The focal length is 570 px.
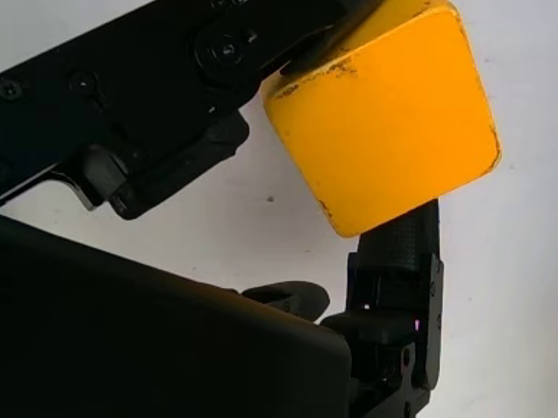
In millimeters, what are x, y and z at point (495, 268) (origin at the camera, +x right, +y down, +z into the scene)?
(118, 33, 305)

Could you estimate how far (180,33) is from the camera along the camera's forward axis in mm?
87

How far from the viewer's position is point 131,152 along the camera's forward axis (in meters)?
0.082

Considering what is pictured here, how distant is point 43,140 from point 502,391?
36.8cm

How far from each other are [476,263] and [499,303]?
1.50 inches

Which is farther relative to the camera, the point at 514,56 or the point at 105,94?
the point at 514,56

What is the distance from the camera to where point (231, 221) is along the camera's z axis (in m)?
0.265

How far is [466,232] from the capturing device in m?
0.288

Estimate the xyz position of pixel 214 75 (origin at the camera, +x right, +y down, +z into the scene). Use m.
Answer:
(-0.010, -0.021, 0.087)

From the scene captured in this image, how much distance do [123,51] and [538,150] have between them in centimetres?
23.4

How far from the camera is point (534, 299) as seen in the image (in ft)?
1.059

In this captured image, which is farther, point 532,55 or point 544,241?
point 544,241

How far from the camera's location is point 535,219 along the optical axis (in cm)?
28.9

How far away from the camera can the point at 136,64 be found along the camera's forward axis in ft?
0.271

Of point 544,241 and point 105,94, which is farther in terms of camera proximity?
point 544,241

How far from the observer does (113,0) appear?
0.203m
